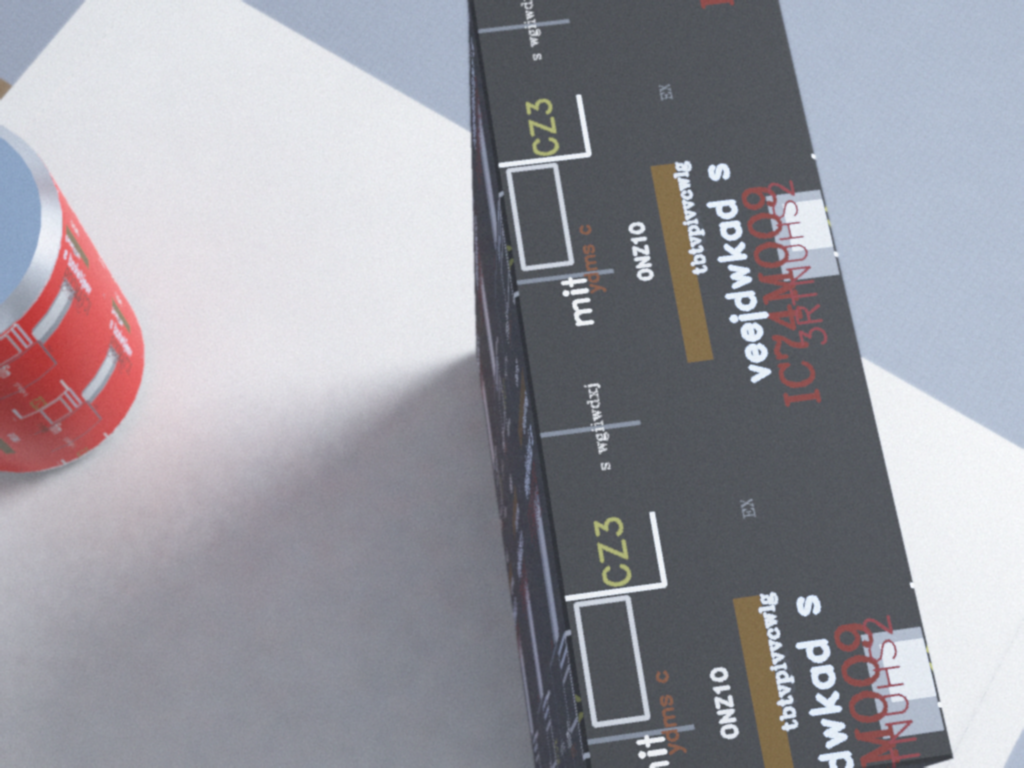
Query: Determine whether the spot at (440,211) or the spot at (492,273) is closer to the camera.
Result: spot at (492,273)
Query: Tell me which of the spot at (214,201) and the spot at (475,75) sits nearer to the lens.
Result: spot at (475,75)
Query: The spot at (385,435) from the spot at (475,75), distance? (Unit: cm) Leave out the unit.
Result: 19.9
Query: Camera distance of the spot at (385,435)? (Unit: cm) Leave out the unit.
Result: 48.8
